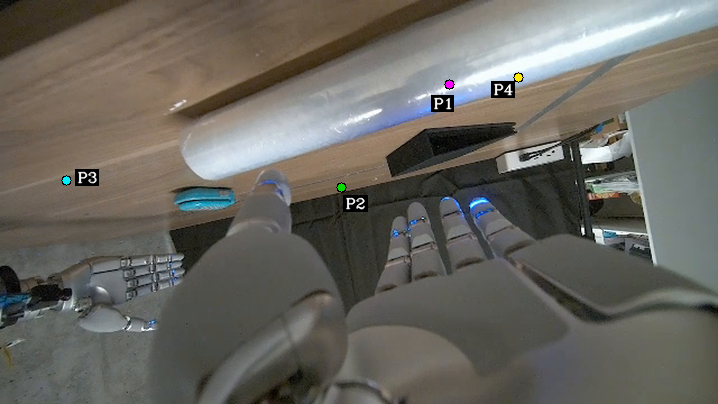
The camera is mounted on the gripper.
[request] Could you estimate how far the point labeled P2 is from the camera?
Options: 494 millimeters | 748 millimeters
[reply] 748 millimeters
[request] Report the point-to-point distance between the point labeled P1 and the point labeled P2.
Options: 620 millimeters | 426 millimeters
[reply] 620 millimeters
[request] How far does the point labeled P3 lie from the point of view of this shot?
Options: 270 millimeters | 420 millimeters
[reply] 270 millimeters
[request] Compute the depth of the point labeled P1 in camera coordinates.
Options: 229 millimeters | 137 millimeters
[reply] 137 millimeters
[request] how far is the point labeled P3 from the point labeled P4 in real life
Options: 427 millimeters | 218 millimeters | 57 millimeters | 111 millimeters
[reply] 427 millimeters
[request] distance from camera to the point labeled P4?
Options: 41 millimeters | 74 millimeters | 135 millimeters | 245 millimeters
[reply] 135 millimeters
